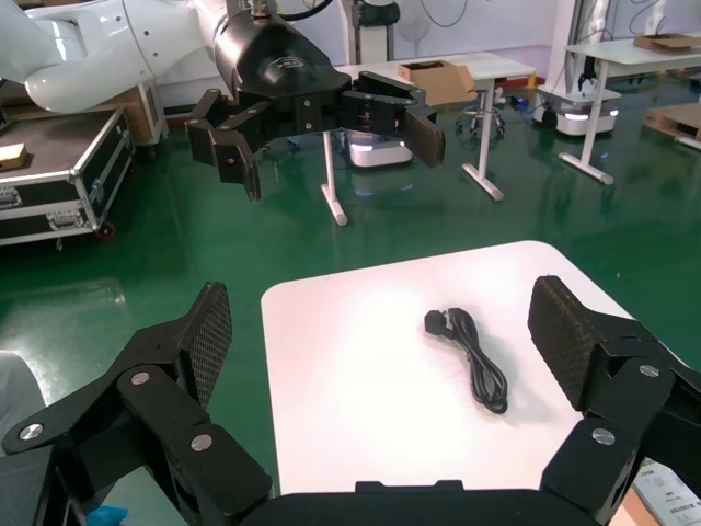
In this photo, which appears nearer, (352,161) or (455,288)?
(455,288)

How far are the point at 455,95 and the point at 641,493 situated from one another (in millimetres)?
2263

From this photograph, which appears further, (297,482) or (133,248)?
(133,248)

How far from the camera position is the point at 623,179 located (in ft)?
9.73

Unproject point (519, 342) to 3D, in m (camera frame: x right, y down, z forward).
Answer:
(0.269, 0.126, 0.757)

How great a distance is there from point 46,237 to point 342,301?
2.09 metres

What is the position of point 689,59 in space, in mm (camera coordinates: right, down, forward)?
(1791, -1074, 2516)

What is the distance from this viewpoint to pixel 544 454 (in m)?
0.59

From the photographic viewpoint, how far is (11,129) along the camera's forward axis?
2794mm

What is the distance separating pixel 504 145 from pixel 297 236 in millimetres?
1842

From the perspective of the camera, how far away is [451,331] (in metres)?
0.77

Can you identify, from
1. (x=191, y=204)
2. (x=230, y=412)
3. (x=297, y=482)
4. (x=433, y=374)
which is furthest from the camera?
(x=191, y=204)

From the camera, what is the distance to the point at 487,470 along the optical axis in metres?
0.58

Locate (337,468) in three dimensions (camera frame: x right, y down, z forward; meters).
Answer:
(-0.016, 0.254, 0.587)

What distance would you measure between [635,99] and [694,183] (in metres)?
1.80

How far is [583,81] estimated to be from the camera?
3.58 metres

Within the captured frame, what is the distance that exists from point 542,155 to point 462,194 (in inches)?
34.36

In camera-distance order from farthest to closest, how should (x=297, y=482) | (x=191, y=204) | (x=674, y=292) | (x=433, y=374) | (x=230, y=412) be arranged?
(x=191, y=204)
(x=674, y=292)
(x=230, y=412)
(x=433, y=374)
(x=297, y=482)

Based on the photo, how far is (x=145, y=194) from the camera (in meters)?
3.02

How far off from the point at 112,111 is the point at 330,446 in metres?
3.06

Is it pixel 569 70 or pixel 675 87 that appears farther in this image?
pixel 675 87

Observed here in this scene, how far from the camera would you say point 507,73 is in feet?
8.44

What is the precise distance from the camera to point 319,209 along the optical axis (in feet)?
9.10
